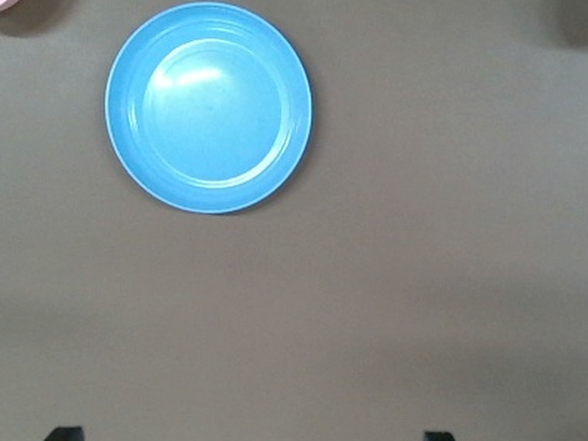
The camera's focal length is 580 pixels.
| est. distance the point at (71, 117) to the sky blue plate @ (209, 107) | 14.1cm |
| depth at the sky blue plate @ (209, 107) | 56.8cm |
| the point at (456, 401) camera distance | 61.2cm |
| the point at (202, 440) distance from viewpoint | 62.5cm |
| straight-line distance the point at (329, 308) to the point at (368, 116) | 20.1cm |
| 3D dist the point at (31, 261) to the point at (456, 401) | 47.7cm |
